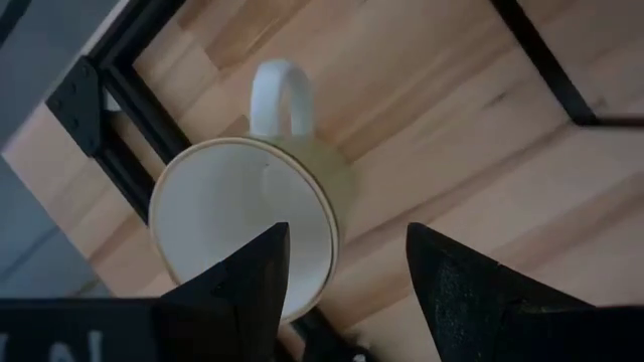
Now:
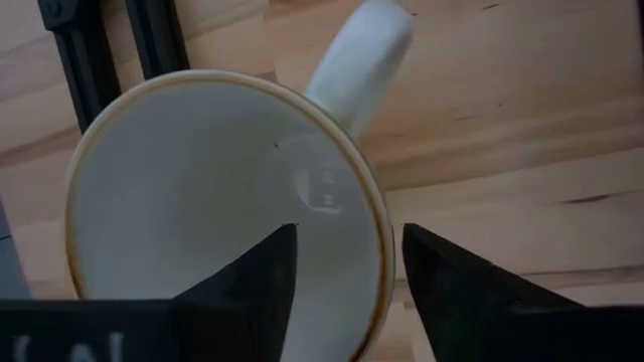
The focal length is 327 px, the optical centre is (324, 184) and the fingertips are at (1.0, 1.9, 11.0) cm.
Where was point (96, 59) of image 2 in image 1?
[127, 164]
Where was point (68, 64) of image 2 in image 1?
[113, 175]
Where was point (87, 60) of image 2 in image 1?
[122, 167]
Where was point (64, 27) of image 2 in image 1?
[99, 151]
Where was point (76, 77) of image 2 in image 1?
[122, 182]
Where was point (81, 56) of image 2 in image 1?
[117, 166]
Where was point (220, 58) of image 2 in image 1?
[205, 124]
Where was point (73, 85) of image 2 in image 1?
[122, 188]
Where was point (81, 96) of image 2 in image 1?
[129, 193]
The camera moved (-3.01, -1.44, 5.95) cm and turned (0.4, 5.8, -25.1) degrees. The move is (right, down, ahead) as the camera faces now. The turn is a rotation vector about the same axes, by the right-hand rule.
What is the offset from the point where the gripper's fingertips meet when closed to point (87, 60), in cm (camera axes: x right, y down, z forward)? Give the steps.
In image 1: (122, 167)
Lens distortion: small
Corrected for the turn = (122, 167) rotated by (-0.4, -5.8, 25.1) degrees = (103, 71)
Disparity in x = 103 - 87 = 16 px
Pixels from centre = 103 - 324 = -221 px
Depth = (focal length * move right - pixels from centre * move ahead) / disparity = (327 * (-3.01) - (-221) * 5.95) / 16 = (-984.27 - (-1314.95)) / 16 = 330.68 / 16 = 20.7 cm
Right of the camera: about -15.2 cm
Down from the camera: about -7.9 cm
Offset = (right, down, depth) - fingertips = (-15.2, -7.9, 20.7) - (1.0, 1.9, 11.0) = (-16.2, -9.8, 9.7) cm
If I closed now, would that point be between the fingertips? no
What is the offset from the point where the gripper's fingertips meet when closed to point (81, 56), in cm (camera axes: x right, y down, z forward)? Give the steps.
In image 1: (117, 166)
Lens distortion: small
Corrected for the turn = (117, 166) rotated by (-0.4, -5.8, 25.1) degrees = (98, 68)
Disparity in x = 98 - 81 = 17 px
Pixels from centre = 98 - 324 = -226 px
Depth = (focal length * move right - pixels from centre * move ahead) / disparity = (327 * (-3.01) - (-226) * 5.95) / 17 = (-984.27 - (-1344.7)) / 17 = 360.43 / 17 = 21.2 cm
Right of the camera: about -16.0 cm
Down from the camera: about -8.4 cm
Offset = (right, down, depth) - fingertips = (-16.0, -8.4, 21.2) - (1.0, 1.9, 11.0) = (-17.0, -10.3, 10.2) cm
If I closed now, would that point be between the fingertips? no
